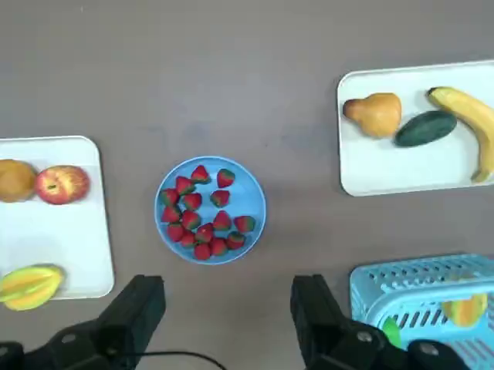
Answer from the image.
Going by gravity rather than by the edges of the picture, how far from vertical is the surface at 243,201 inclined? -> 86 deg
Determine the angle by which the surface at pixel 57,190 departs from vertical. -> 82 deg
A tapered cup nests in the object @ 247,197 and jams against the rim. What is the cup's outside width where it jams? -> 7 inches
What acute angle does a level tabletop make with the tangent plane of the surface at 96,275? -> 0 deg
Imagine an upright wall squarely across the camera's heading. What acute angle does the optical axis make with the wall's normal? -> 82 deg
